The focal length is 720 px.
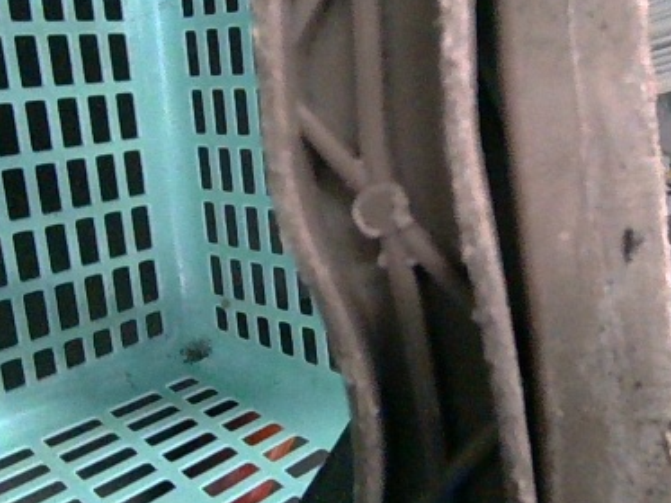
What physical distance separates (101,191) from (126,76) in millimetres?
54

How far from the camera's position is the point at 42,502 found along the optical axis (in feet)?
0.965

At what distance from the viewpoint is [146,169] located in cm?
35.3

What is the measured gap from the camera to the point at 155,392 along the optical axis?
36.2cm

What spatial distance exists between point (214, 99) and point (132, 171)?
2.07 inches

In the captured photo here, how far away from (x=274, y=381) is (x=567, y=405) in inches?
11.82

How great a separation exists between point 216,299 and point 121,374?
0.057 metres

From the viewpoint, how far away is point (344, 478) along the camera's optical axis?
72 millimetres

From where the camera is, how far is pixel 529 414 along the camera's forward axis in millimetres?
54

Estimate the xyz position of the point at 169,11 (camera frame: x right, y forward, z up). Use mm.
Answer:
(-76, 336, 111)

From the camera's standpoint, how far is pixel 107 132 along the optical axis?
1.108ft

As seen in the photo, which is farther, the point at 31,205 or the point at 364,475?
the point at 31,205

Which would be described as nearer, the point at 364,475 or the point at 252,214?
the point at 364,475

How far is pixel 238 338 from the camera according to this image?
0.361 m

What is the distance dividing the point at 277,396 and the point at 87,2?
19.4cm

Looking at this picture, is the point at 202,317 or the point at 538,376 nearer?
the point at 538,376

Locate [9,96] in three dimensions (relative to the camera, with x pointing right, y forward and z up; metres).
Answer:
(-0.133, 0.307, 0.064)

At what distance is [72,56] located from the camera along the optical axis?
32.1cm

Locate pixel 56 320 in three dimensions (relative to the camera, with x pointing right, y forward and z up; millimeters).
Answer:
(-124, 339, -31)

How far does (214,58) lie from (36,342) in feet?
0.490

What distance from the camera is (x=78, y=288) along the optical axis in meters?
0.344
